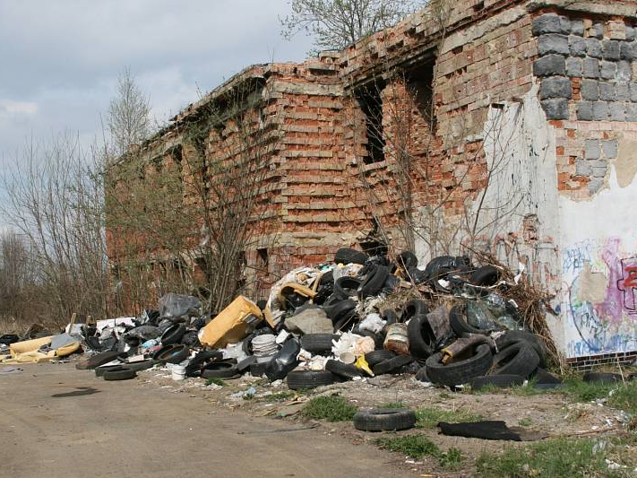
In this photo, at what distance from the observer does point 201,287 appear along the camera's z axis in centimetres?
1716

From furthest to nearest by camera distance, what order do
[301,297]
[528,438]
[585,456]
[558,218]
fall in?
[301,297]
[558,218]
[528,438]
[585,456]

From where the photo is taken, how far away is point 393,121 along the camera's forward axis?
1418cm

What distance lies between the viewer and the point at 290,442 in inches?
264

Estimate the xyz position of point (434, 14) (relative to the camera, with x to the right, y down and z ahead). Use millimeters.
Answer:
(2065, -4003, 12838)

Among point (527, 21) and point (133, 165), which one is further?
point (133, 165)

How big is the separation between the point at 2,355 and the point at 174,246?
4625 mm

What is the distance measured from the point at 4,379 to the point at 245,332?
4.28 metres

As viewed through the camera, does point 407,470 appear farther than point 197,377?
No

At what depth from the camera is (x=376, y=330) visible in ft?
35.6

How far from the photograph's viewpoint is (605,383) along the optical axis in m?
8.64

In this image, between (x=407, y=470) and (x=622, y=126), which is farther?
(x=622, y=126)

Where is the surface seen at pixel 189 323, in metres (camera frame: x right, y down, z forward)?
(-2.74, 1.78, 15.16)

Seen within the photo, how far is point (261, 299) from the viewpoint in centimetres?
1603

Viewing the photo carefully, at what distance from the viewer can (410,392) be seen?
28.9 ft

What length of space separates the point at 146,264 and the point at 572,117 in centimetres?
1244

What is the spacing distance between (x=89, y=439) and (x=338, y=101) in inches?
424

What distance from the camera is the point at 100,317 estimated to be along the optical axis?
21.2 meters

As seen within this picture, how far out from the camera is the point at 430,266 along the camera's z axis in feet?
38.9

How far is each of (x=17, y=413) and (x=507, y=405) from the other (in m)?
5.87

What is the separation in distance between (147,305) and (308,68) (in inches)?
319

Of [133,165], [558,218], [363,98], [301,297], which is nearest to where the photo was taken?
[558,218]

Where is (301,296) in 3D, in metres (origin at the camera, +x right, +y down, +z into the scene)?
(-0.32, 1.08, 13.52)
